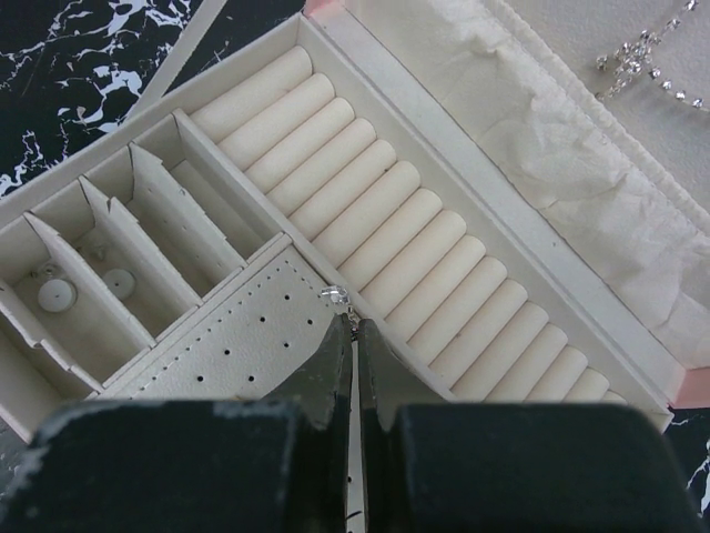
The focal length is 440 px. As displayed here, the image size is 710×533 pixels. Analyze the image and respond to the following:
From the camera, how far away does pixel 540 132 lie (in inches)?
6.18

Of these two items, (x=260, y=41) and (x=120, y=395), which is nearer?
(x=120, y=395)

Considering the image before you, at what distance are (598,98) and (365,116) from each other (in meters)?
0.090

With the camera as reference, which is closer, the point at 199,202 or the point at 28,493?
the point at 28,493

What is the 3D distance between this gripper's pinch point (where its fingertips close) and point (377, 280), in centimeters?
3.3

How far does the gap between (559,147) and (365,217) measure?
77 millimetres

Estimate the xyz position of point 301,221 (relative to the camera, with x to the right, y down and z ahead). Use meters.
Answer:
(-0.023, -0.020, 0.174)

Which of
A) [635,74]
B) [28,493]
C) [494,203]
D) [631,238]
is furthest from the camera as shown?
[494,203]

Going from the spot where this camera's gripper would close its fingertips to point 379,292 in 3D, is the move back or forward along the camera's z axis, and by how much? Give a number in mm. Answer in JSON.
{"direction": "forward", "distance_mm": 26}

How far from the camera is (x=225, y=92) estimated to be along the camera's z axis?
0.564 ft

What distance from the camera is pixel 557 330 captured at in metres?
0.191

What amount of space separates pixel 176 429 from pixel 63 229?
0.161 metres

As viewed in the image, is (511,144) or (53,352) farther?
(511,144)

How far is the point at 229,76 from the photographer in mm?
168

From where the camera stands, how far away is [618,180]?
0.151 metres

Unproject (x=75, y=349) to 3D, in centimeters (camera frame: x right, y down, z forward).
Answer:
(-10.9, 3.0, 16.6)

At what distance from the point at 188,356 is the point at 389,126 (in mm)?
121

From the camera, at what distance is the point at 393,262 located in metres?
0.180

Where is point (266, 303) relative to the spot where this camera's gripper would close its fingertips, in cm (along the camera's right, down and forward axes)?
(-3.1, -0.8, 0.6)

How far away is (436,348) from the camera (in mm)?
176

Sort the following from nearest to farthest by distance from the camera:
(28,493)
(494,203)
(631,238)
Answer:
(28,493) < (631,238) < (494,203)

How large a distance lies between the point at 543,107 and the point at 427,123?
0.156 ft

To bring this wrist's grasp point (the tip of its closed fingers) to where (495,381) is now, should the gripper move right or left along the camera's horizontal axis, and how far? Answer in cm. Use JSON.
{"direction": "right", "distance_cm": 5.8}

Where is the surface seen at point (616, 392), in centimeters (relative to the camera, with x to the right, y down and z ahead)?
(11.4, 5.4, 19.1)

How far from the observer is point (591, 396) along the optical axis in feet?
0.618

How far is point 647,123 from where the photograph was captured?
0.140 metres

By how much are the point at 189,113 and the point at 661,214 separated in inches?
6.92
